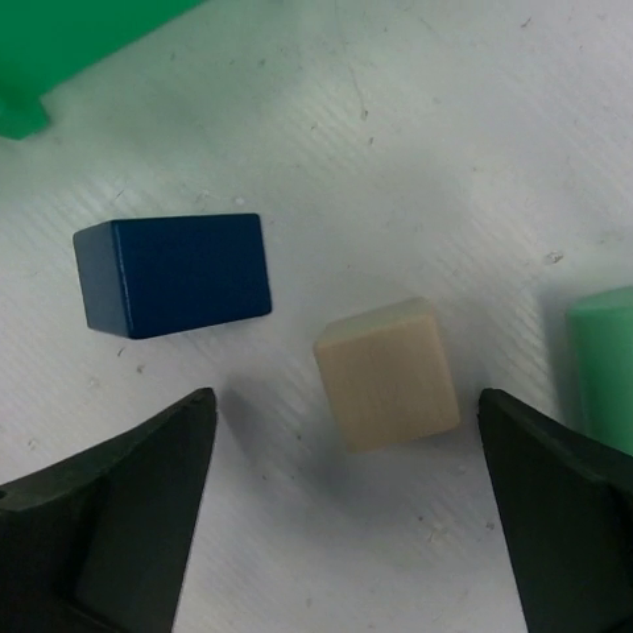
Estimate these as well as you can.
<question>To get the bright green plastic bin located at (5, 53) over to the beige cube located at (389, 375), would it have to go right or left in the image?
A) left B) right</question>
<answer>B) right</answer>
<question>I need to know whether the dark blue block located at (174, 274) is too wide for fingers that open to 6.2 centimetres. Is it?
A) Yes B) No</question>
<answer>B) No</answer>
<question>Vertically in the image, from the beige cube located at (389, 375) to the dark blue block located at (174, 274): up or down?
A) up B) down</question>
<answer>A) up</answer>
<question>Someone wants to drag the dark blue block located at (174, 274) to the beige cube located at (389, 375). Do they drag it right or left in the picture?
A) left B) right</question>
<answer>B) right</answer>
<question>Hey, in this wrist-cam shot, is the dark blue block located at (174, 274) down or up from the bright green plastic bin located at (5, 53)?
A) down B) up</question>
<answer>A) down</answer>
